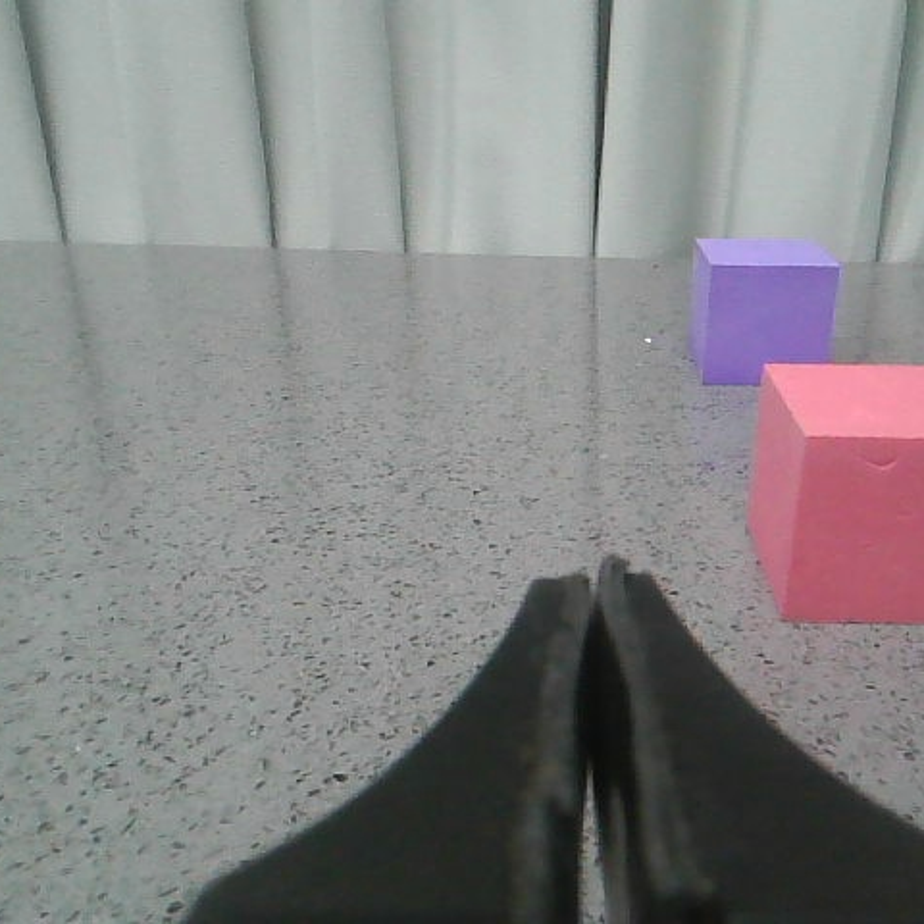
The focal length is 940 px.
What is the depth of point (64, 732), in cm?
23.1
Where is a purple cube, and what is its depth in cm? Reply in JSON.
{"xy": [763, 293], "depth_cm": 44.7}
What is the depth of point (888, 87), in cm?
65.8
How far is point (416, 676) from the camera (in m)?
0.25
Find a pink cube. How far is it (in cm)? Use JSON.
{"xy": [886, 462], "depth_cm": 26.0}
